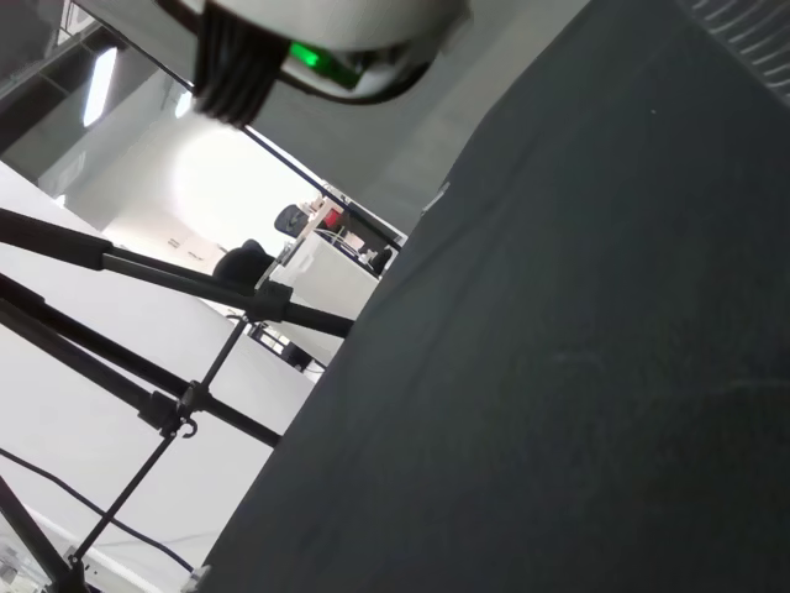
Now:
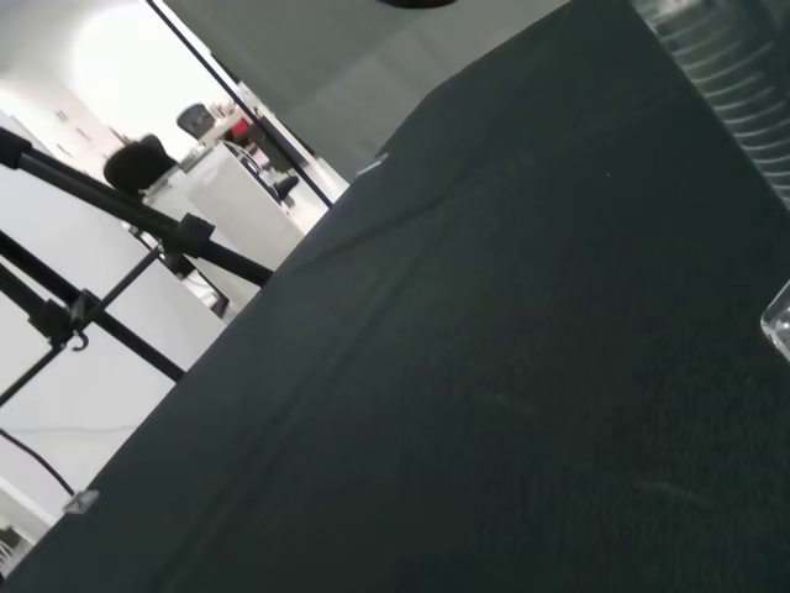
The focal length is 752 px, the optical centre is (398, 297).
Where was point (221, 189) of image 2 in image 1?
[318, 273]
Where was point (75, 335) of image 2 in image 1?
[184, 422]
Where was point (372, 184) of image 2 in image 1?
[438, 213]
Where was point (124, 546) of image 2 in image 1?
out of view
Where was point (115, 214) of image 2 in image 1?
[197, 294]
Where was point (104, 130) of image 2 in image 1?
[213, 248]
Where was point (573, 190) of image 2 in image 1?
[625, 139]
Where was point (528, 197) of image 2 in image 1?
[582, 162]
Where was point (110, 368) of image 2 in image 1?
[243, 464]
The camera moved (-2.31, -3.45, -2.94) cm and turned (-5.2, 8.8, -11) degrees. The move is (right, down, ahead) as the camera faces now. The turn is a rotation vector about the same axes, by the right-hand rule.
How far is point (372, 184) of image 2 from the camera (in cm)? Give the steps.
Match in image 1: (438, 213)
Lens distortion: small
With the camera's turn undone = (438, 213) rotated by (5.2, -8.8, 11) degrees = (345, 141)
Parallax in y = 141 - 184 = -43 px
Pixels from centre = 141 - 297 = -156 px
Depth = (focal length × move down - pixels from centre × move ahead) / parallax = (752 × (-3.45) - (-156) × (-2.94)) / (-43) = (-2594.4 - 458.64) / (-43) = -3053.04 / (-43) = 71.0 cm
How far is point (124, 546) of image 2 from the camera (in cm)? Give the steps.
Match in image 1: out of view, so can't triangulate
Estimated depth ≈ 42.1 cm
